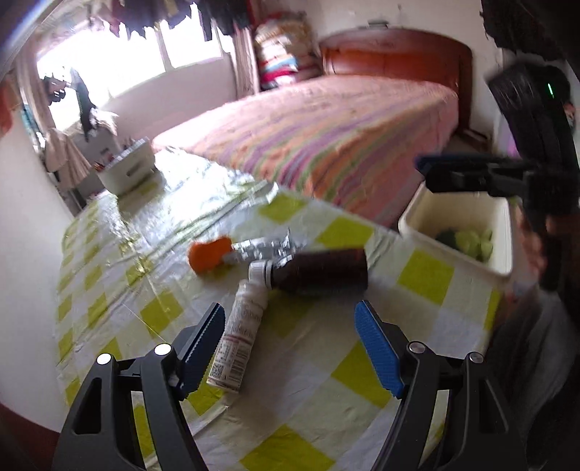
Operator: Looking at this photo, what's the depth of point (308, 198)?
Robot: That's 32.9 centimeters.
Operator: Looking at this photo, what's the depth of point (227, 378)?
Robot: That's 14.7 centimeters.
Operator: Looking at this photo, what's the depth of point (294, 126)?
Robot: That's 57.7 centimeters.
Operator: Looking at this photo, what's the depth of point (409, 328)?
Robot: That's 17.0 centimeters.
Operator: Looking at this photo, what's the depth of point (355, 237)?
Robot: That's 25.8 centimeters.
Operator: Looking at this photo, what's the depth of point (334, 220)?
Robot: That's 28.5 centimeters.
